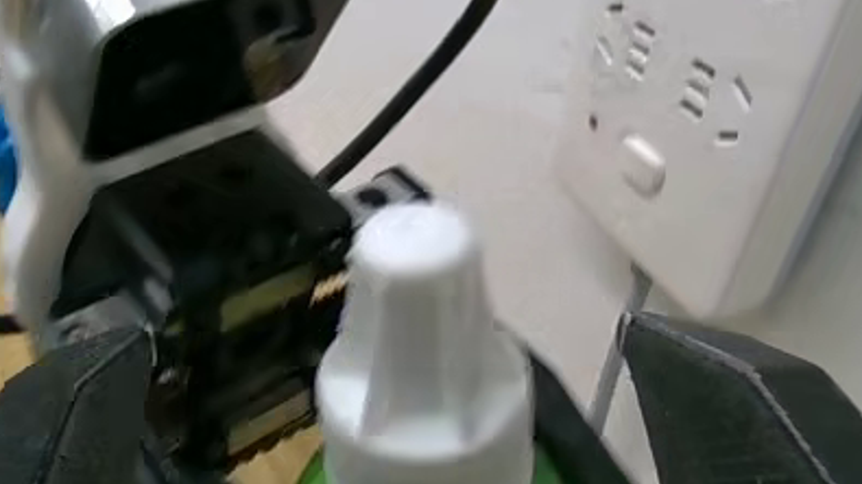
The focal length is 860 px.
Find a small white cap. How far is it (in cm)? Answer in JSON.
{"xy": [422, 386], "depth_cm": 10.5}
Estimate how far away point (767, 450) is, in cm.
7.4
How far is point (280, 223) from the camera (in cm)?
15.3
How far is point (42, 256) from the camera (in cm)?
16.1
